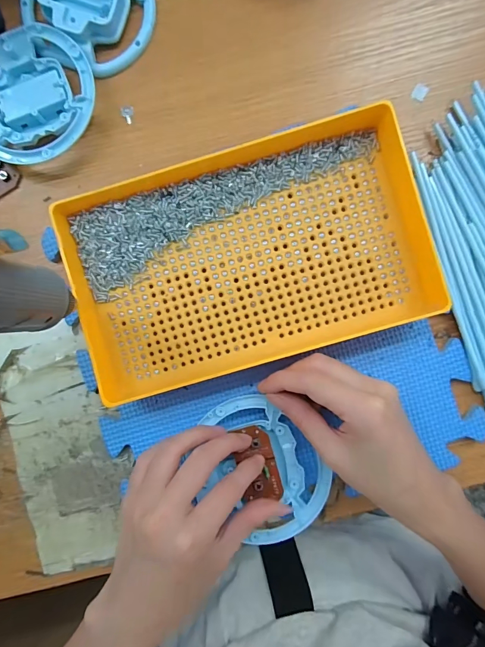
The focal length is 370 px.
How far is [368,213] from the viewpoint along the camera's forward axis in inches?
10.95

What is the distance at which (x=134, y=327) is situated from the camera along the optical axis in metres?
0.28

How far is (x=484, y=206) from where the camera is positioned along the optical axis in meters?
0.28

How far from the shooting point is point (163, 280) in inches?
10.96

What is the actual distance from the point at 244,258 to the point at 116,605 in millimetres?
240

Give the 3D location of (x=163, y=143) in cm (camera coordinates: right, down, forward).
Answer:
(-6.4, -14.6, 30.0)

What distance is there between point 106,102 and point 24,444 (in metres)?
0.29

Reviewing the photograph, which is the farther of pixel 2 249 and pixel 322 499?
pixel 322 499

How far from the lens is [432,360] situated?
0.29 meters

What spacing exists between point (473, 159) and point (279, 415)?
24.0 cm

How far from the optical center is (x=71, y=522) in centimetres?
29.6

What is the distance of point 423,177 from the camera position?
11.38 inches

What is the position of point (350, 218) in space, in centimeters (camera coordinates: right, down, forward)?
(8.0, -7.8, 27.8)

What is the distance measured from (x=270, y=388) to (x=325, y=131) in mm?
186

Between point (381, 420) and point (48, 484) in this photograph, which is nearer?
point (381, 420)

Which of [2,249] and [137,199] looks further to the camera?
[137,199]

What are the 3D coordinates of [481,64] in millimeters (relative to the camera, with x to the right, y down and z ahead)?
(187, -202, 296)

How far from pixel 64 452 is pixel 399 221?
0.32 m

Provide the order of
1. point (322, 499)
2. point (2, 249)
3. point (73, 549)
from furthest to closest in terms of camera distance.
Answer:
point (73, 549), point (322, 499), point (2, 249)

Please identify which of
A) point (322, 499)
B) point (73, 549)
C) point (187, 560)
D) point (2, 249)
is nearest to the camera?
point (2, 249)

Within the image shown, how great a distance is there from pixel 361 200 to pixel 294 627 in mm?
322

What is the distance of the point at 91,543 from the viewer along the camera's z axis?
292 millimetres

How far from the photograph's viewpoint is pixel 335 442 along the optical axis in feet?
0.78
